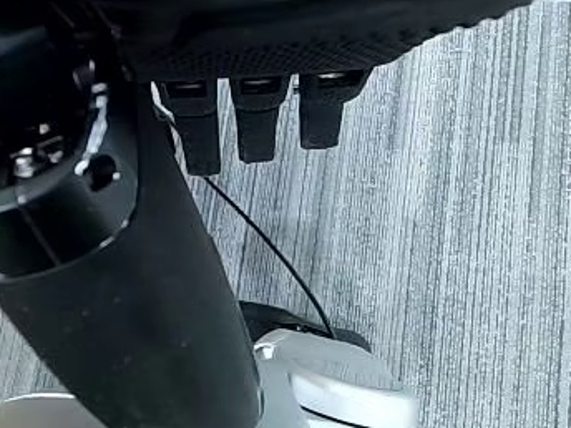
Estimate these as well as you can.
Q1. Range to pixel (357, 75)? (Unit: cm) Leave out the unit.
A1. 9.3

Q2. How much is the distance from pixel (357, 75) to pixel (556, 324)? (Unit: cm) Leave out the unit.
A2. 56.5

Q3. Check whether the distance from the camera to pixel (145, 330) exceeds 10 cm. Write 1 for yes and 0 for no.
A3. 0

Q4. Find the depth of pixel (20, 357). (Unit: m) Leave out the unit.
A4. 0.603

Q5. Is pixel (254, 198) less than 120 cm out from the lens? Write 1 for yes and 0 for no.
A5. 1

